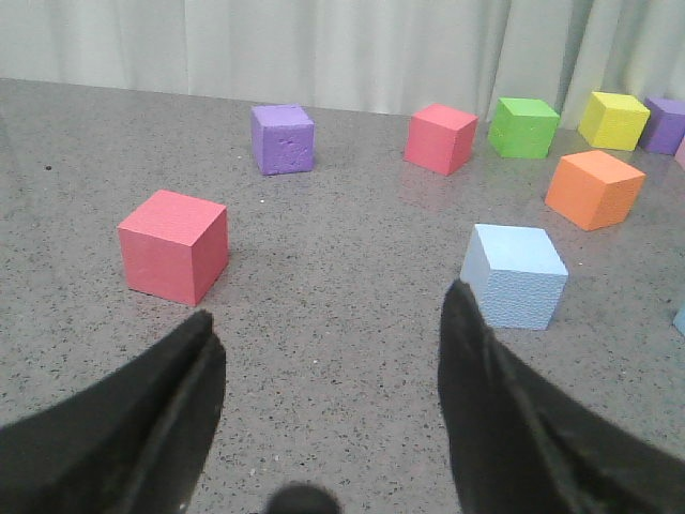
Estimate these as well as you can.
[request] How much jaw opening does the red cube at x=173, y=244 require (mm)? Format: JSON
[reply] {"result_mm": 94}
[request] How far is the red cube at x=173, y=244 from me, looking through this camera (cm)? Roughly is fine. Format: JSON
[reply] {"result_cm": 38}
